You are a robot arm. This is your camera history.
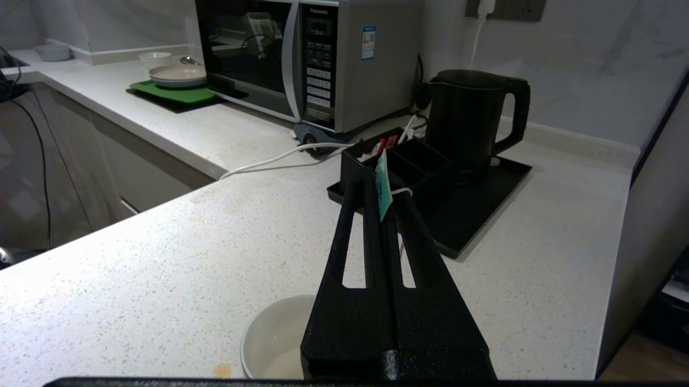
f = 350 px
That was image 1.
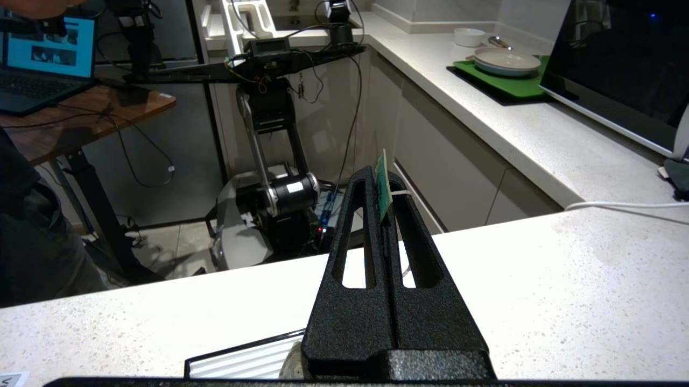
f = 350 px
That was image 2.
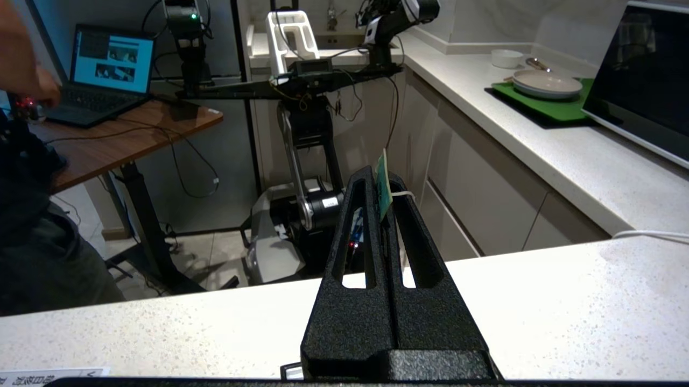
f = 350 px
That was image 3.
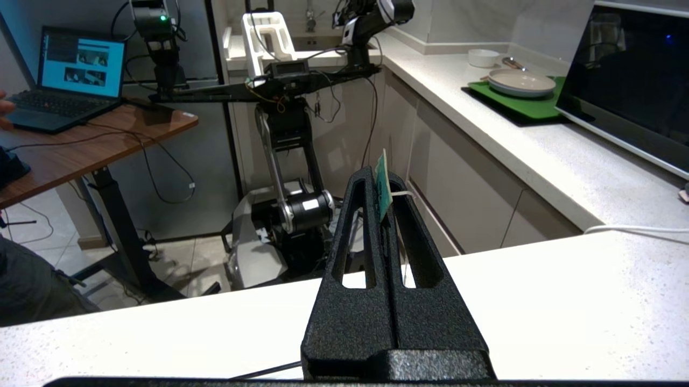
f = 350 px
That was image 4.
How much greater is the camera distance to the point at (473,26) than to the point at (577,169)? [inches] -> I'd say 28.4 inches.
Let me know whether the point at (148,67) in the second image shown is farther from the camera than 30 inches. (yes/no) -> Yes
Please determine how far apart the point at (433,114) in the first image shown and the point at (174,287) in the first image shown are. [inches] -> roughly 19.2 inches
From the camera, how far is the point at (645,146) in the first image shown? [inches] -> 28.8 inches from the camera.
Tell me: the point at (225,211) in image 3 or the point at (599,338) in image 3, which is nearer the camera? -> It's the point at (599,338) in image 3.
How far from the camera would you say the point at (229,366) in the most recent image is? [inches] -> It's roughly 14.3 inches from the lens.
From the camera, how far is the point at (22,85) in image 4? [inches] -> Close to 48.3 inches.
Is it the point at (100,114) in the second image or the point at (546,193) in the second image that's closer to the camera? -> The point at (546,193) in the second image, it seems.
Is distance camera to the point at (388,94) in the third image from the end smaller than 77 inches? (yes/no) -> Yes
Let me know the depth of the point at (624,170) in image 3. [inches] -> The depth is 28.1 inches.
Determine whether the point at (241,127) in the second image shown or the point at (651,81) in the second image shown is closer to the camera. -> The point at (651,81) in the second image shown is in front.
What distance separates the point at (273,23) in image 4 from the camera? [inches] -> Around 46.5 inches.
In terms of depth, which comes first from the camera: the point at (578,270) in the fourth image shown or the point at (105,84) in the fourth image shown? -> Looks like the point at (578,270) in the fourth image shown.
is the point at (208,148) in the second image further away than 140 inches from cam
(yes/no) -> No
